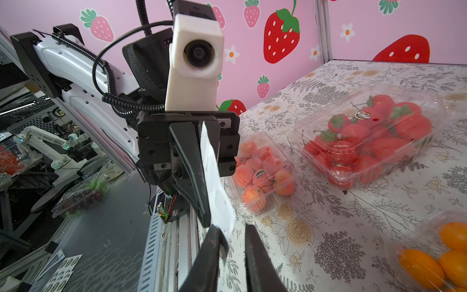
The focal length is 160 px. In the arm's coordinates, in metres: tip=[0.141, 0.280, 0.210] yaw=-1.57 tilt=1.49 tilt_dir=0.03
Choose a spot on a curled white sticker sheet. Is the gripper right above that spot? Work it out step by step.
Curled white sticker sheet: at (222, 217)
Where the gripper would land: (231, 236)
Error right in the picture ≈ 0.001 m
Error up in the picture ≈ 0.002 m
Picture right, in the arm's axes = (cos(yaw), sin(yaw)) = (cos(-1.57), sin(-1.57)) = (0.001, -1.000)
Picture up, in the arm's axes = (-sin(yaw), cos(yaw)) = (1.000, 0.001)
Move = error right × picture right + error up × picture up = 0.001 × (0.001, -1.000) + 0.002 × (1.000, 0.001) = (0.002, -0.001) m
Target = tip + move = (0.141, 0.280) + (0.002, -0.001) = (0.143, 0.279) m
Length of the move = √(0.002² + (-0.001)²) = 0.002 m
Lined up (within 0.02 m)? 0.002 < 0.02, so yes
